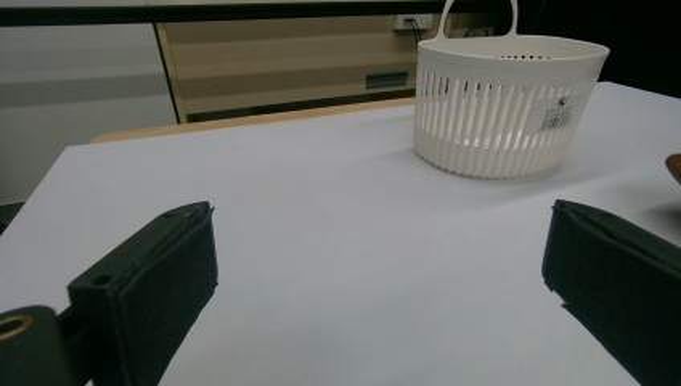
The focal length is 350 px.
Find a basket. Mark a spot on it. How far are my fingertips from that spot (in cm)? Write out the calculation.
Where the fingertips would meet: at (370, 216), depth ≈ 11.4 cm
Basket: at (505, 86), depth ≈ 25.5 cm
Forward = object depth − fingertip depth = 25.5 − 11.4 = 14.1 cm
Right of the fingertips ≈ 11.1 cm
Down from the fingertips ≈ -8.6 cm
Total distance = √(forward² + right² + down²) = √(14.1² + 11.1² + (-8.6)²) = 19.9 cm
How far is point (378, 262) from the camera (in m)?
0.214
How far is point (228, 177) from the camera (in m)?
0.306
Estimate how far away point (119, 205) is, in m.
0.269
